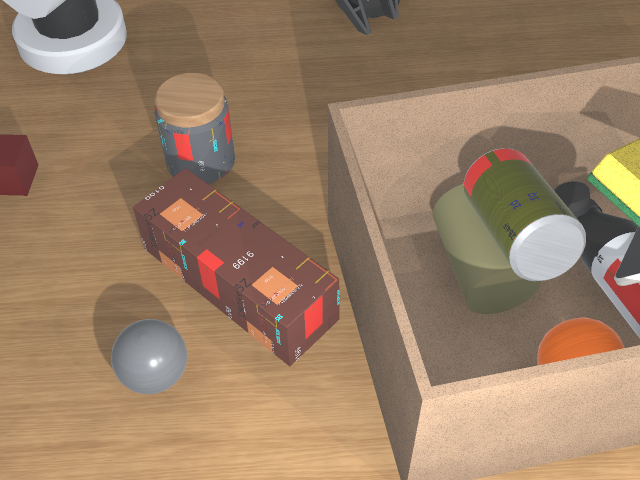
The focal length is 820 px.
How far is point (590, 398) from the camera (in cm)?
61.2
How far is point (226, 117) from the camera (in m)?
0.86
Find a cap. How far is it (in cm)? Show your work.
Pixel: (575, 197)
Opposite edges: (566, 183), (588, 210)
Span in the image = sqrt((588 - 566)**2 + (210 - 183)**2) = 35 px
True span ~ 3.6 cm
Depth = focal length * true span / span in the image = 820 * 3.6 / 35 = 84.3 cm
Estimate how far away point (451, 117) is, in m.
0.77
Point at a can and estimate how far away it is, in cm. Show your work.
Pixel: (524, 215)
Opposite edges: (493, 238), (552, 190)
Span in the image = sqrt((552 - 493)**2 + (238 - 190)**2) = 76 px
True span ~ 6.3 cm
Depth = focal length * true span / span in the image = 820 * 6.3 / 76 = 68.0 cm
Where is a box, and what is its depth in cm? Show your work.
Pixel: (239, 265)
Opposite edges: (153, 192), (325, 331)
Span in the image = sqrt((325 - 153)**2 + (331 - 192)**2) = 221 px
True span ~ 21.7 cm
Depth = focal length * true span / span in the image = 820 * 21.7 / 221 = 80.5 cm
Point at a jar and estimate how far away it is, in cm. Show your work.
Pixel: (195, 126)
Opposite edges: (159, 133), (230, 124)
Span in the image = sqrt((230 - 159)**2 + (133 - 124)**2) = 72 px
True span ~ 7.5 cm
Depth = focal length * true span / span in the image = 820 * 7.5 / 72 = 85.4 cm
